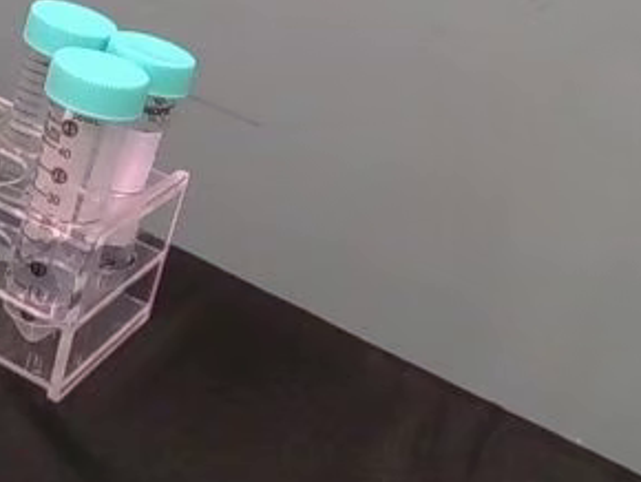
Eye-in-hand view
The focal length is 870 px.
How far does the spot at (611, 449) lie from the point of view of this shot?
28.8in.
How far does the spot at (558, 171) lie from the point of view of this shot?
26.0in.
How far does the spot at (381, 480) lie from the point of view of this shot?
14.1in.
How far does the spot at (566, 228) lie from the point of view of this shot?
26.5in.
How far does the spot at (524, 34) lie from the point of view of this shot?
24.8in.
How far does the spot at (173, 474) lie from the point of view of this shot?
12.7in.
